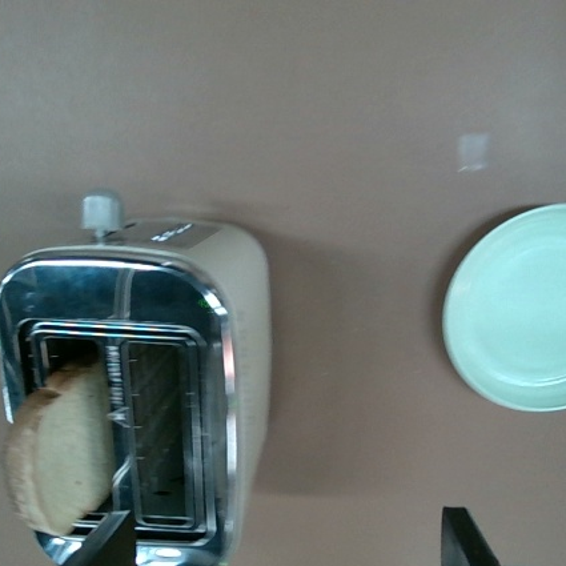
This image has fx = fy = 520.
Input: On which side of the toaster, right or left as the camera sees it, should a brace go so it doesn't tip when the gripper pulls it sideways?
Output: Right
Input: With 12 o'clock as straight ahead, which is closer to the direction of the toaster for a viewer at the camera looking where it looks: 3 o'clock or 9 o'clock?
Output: 9 o'clock
